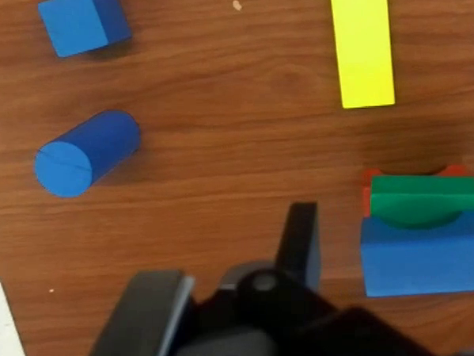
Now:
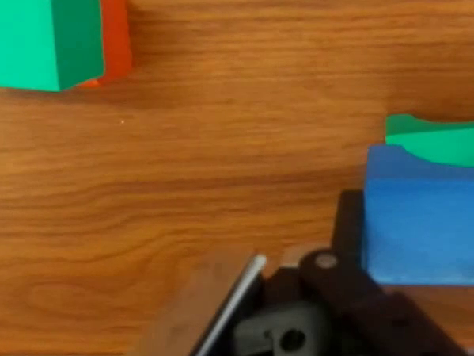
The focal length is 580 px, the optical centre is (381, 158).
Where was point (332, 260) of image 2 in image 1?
on the gripper
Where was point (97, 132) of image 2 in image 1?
hidden
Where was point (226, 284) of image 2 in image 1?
on the gripper
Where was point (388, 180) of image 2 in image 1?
moved
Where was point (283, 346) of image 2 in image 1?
on the gripper
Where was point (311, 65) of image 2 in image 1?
out of view
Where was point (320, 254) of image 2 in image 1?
on the gripper
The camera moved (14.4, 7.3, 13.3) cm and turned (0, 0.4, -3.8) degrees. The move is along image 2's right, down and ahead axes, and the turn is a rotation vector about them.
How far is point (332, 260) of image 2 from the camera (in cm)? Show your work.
Match in image 1: it moves with the camera, so can't triangulate
Estimated depth ≈ 12.0 cm
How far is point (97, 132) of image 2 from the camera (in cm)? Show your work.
Match in image 1: hidden, so can't triangulate
Estimated depth ≈ 24.7 cm
